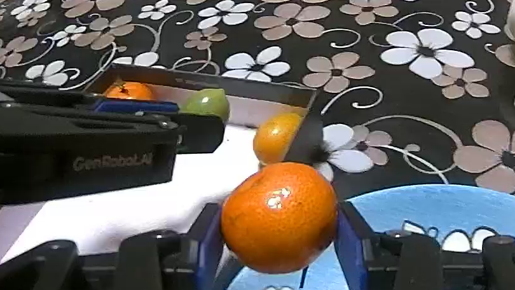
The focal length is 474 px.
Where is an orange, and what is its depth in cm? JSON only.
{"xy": [278, 219], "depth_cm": 12.5}
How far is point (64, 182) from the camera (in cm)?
12.5
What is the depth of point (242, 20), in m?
0.470
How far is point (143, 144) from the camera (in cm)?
15.0
